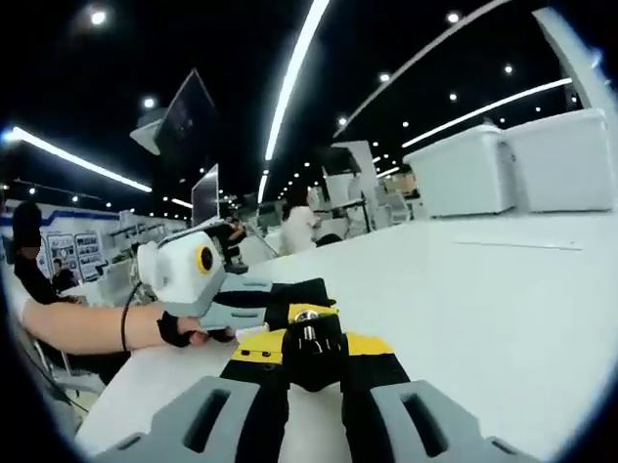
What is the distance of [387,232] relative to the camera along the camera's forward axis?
2.280 ft

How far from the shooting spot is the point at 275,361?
2.80 inches

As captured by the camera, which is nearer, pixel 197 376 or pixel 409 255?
pixel 197 376

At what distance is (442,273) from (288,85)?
106.65 inches

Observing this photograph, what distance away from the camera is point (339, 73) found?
7.935 feet

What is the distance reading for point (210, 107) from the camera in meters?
0.656

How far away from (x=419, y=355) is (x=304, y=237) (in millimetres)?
1680

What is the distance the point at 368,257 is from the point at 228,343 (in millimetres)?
354

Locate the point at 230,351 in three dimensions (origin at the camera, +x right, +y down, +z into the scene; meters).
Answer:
(-0.081, 0.121, 0.174)

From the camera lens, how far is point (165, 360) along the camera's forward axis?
0.157m

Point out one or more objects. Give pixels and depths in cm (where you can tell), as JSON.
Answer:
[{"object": "person", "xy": [299, 218], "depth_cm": 180.0}, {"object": "knob", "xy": [314, 342]}]

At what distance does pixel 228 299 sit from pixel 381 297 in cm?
18.3

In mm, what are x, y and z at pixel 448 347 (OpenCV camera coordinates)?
(107, 90, 114)

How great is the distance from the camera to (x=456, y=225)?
19.70 inches

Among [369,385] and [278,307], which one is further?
[278,307]

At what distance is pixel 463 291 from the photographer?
0.589ft

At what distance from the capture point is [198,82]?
1.902 ft

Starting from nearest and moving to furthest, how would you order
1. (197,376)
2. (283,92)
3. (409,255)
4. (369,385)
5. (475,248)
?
1. (369,385)
2. (197,376)
3. (475,248)
4. (409,255)
5. (283,92)
